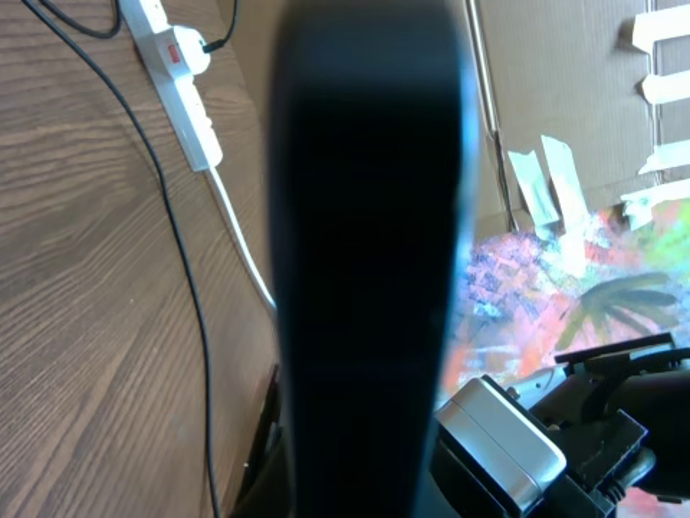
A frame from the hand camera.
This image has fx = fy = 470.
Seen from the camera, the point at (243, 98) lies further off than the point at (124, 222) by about 17.4 inches.
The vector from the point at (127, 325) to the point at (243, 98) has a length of 22.9 inches.
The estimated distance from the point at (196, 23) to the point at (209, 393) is 21.4 inches.
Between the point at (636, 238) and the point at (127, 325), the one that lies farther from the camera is the point at (636, 238).
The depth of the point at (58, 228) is 12.6 inches.
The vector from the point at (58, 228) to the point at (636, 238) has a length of 42.6 inches.
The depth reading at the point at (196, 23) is 27.3 inches.
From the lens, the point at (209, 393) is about 18.1 inches away.
